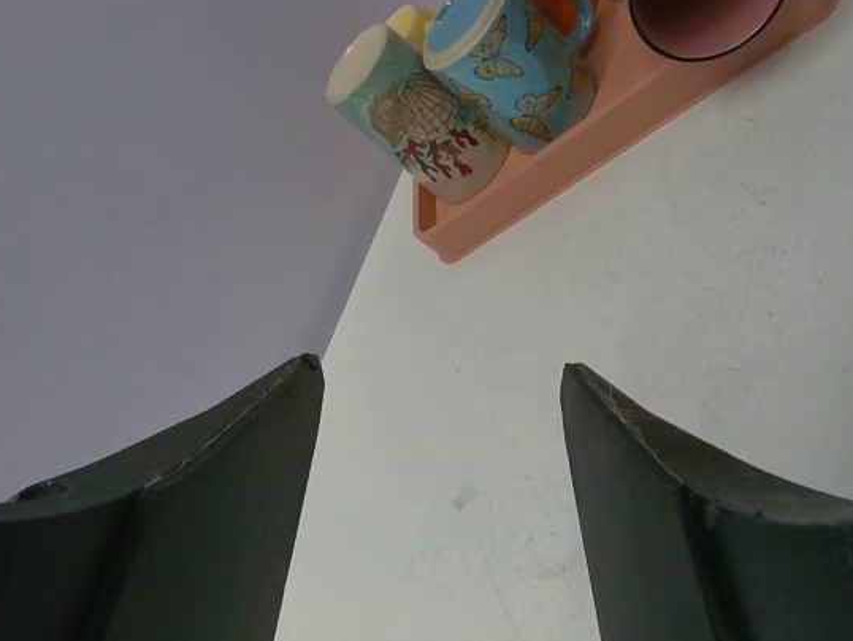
[INFO] the blue butterfly mug distance from fingertips: 0.331 meters
